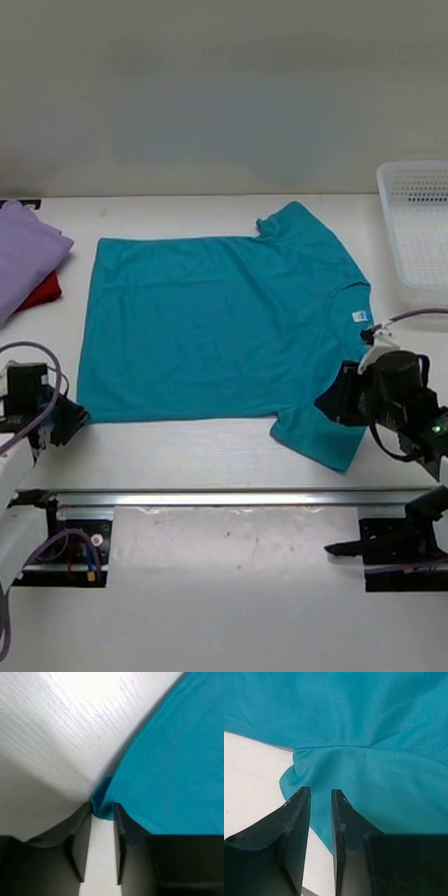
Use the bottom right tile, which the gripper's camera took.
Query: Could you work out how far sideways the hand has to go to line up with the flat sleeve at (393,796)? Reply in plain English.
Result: Lining my fingers up with the flat sleeve at (393,796) takes a sideways move of 2.3 in to the right.
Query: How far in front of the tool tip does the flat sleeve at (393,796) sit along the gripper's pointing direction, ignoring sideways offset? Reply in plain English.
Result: The forward distance from the fingertips along the tool axis to the flat sleeve at (393,796) is 1.2 in.
